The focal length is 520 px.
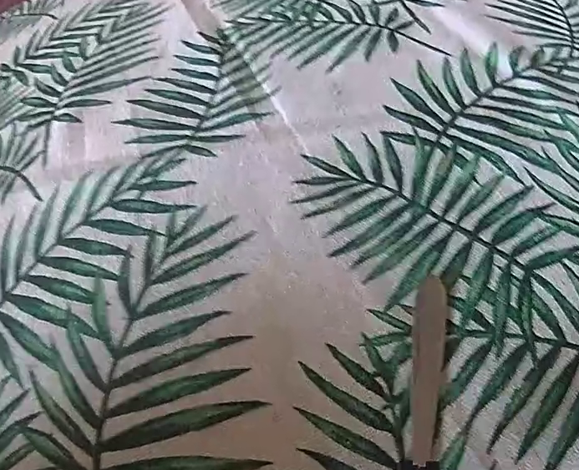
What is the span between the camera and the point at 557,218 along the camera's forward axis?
0.17 meters

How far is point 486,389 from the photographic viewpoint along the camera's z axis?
0.462 ft

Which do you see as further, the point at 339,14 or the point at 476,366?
the point at 339,14

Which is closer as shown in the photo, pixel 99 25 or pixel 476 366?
pixel 476 366

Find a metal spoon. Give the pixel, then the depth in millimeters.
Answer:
(427, 383), 145 millimeters

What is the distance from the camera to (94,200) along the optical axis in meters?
0.22

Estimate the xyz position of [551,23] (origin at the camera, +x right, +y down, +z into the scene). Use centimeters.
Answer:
(14.1, -13.2, 25.7)

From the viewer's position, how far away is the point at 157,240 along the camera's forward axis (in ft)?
0.65

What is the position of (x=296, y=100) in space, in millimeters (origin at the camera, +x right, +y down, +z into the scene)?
(1, -62, 232)

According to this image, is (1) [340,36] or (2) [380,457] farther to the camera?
(1) [340,36]

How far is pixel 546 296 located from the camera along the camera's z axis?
0.511ft

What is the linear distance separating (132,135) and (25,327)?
0.10 meters

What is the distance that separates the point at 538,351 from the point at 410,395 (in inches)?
1.73

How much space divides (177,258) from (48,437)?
7.9 centimetres

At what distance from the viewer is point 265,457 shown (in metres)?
0.14

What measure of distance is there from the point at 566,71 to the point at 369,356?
184 mm

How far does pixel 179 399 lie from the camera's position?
15.6 cm

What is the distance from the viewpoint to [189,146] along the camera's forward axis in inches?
8.83

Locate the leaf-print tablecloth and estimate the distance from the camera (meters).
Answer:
(170, 250), 0.192 meters
